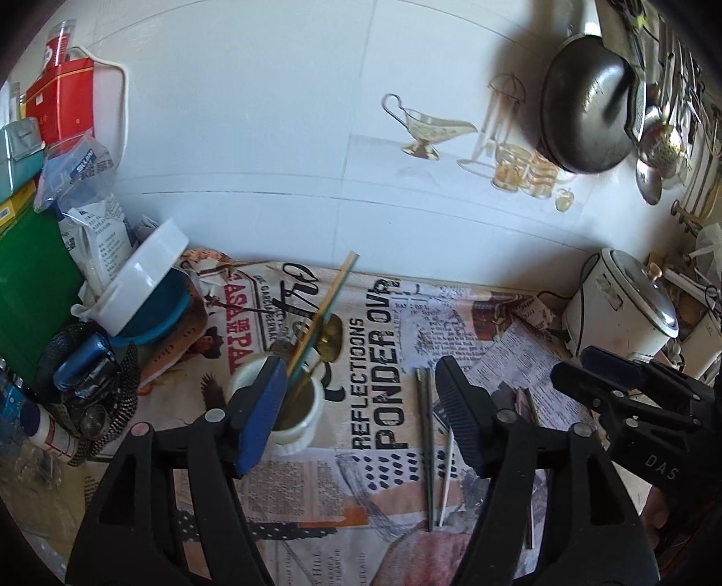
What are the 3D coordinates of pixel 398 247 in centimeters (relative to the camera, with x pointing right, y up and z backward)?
(5.7, 6.7, -43.1)

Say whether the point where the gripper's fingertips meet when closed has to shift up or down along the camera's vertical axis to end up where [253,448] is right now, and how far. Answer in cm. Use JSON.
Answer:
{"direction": "down", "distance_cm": 1.7}

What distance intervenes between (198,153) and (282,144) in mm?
123

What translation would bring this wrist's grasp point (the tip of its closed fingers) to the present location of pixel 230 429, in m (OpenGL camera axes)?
(-0.041, -0.009, 0.058)

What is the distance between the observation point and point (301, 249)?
0.422 meters

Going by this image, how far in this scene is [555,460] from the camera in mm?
60

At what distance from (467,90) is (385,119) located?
0.381 ft

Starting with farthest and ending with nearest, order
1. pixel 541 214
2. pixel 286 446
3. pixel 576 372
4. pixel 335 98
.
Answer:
pixel 541 214 → pixel 335 98 → pixel 286 446 → pixel 576 372

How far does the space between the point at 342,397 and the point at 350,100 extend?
1.212ft

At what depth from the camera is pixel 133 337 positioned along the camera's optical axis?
0.266 metres

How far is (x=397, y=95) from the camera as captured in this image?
0.273 metres

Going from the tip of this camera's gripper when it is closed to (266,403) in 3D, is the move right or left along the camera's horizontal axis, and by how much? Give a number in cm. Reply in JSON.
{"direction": "left", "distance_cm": 3.6}

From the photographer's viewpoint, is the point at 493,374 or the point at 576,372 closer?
the point at 576,372

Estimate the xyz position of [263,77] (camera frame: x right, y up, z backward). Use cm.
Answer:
(-11.7, 25.5, -24.4)

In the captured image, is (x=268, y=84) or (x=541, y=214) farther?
(x=541, y=214)

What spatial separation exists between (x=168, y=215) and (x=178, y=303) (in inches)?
5.86

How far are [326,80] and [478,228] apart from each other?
1.029 ft

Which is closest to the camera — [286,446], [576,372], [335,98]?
[576,372]

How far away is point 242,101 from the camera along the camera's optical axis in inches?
10.27

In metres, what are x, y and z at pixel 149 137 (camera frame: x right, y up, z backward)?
(-0.302, 0.218, -0.261)

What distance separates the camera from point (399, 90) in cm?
26.9

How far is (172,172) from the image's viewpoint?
12.09 inches

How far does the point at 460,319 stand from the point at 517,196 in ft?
0.777

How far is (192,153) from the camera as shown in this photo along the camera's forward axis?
11.65 inches

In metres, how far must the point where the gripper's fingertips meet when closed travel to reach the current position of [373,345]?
0.280

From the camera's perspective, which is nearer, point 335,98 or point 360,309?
point 335,98

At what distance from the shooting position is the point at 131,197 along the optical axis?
0.316 metres
